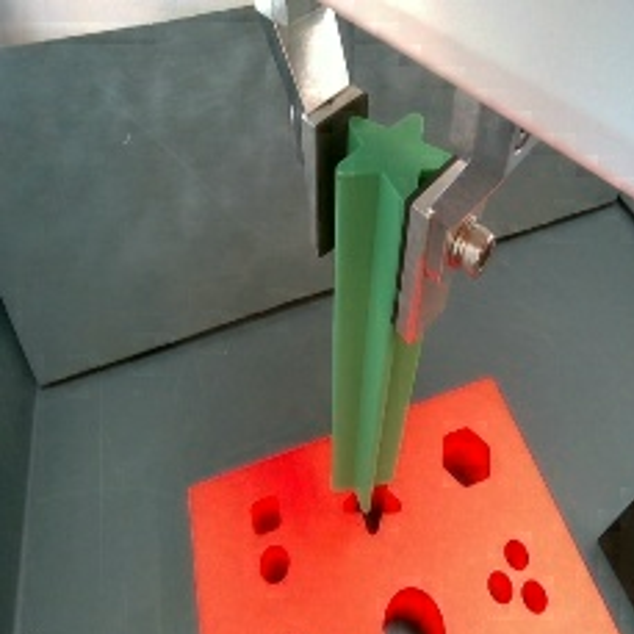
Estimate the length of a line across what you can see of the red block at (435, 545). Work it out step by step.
Actual span ~ 23.7 cm
Edges: (195, 545), (571, 545)
Span in the image = 571 - 195 = 376 px
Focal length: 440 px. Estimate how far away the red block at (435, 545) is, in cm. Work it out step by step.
Distance = focal length * actual span / span in the image = 440 * 23.7 / 376 = 27.7 cm
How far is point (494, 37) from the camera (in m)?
0.070
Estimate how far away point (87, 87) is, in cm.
36.6
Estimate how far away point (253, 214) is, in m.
0.407
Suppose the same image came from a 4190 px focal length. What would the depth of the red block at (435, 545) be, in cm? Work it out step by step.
Distance = focal length * actual span / span in the image = 4190 * 23.7 / 376 = 264.1 cm
